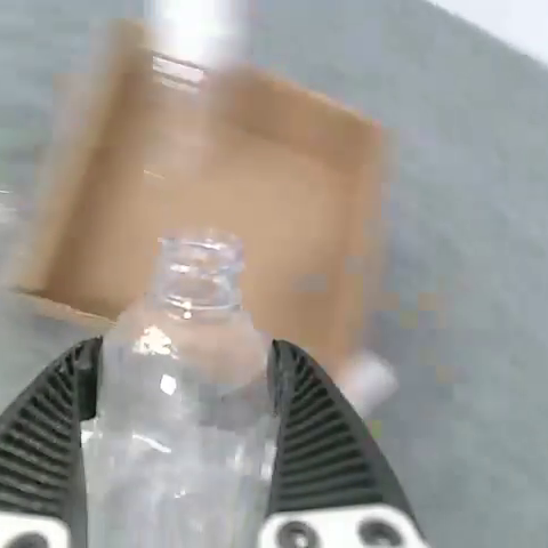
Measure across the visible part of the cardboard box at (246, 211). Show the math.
Physical span ≈ 20.7 cm
Edge pixels: (53, 157), (379, 249)
Span in pixels = sqrt((379 - 53)^2 + (249 - 157)^2) = 339 px
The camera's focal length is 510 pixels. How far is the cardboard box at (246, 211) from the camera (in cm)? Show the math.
Depth = focal length * physical span / span in pixels = 510 * 20.7 / 339 = 31.1 cm
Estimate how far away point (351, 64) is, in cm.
37.0
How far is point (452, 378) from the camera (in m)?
0.310
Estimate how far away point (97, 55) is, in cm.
32.7
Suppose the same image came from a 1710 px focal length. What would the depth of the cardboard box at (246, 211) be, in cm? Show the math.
Depth = focal length * physical span / span in pixels = 1710 * 20.7 / 339 = 104.4 cm
